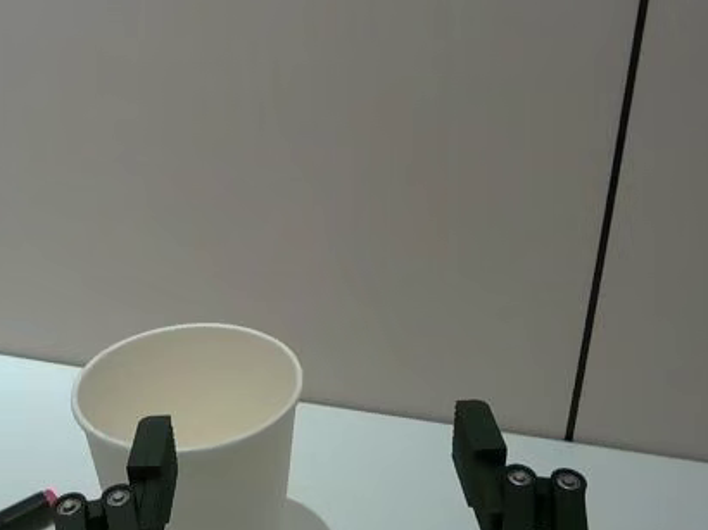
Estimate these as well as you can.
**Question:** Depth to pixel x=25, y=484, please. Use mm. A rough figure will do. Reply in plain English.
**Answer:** Looks like 387 millimeters.

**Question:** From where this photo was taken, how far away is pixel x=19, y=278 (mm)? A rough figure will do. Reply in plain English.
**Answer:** Estimated at 456 millimeters.

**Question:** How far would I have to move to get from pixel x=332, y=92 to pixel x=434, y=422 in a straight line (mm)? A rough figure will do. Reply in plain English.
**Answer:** Somewhere around 213 millimeters.

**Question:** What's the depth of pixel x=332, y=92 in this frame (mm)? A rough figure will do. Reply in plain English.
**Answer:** Pixel x=332, y=92 sits about 367 millimeters away.

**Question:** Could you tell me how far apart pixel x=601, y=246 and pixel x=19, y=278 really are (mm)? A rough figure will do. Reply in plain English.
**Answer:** Just about 375 millimeters.

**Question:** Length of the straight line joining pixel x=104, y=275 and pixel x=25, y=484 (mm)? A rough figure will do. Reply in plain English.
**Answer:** My estimate is 136 millimeters.

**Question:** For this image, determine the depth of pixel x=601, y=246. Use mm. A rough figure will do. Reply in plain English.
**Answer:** About 382 millimeters.

